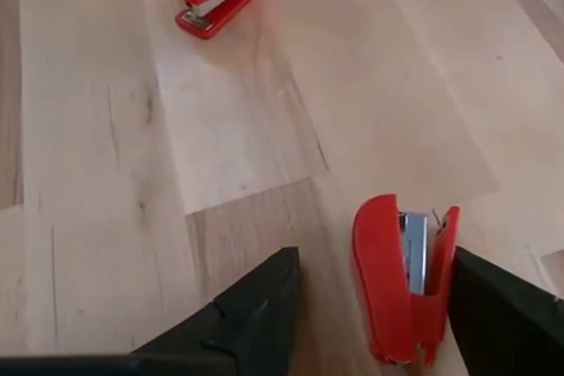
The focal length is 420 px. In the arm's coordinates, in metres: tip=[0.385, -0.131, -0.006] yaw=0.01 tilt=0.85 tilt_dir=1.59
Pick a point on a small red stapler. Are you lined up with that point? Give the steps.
Small red stapler: pixel (404, 275)
Going straight down, the gripper lands at: (377, 260)
Offset right in the image ≈ 0.005 m
Offset up in the image ≈ -0.008 m
Image right, in the arm's axes = (cos(yaw), sin(yaw)) = (cos(0.01), sin(0.01)) = (1.000, 0.010)
Image up, in the arm's axes = (-sin(yaw), cos(yaw)) = (-0.010, 1.000)
Move = offset right × image right + offset up × image up = 0.005 × (1.000, 0.010) + (-0.008) × (-0.010, 1.000) = (0.005, -0.008) m
Target = tip + move = (0.385, -0.131) + (0.005, -0.008) = (0.390, -0.139) m
Distance to move = √(0.005² + (-0.008)²) = 0.009 m
Lined up (within 0.02 m)? 0.009 < 0.02, so yes
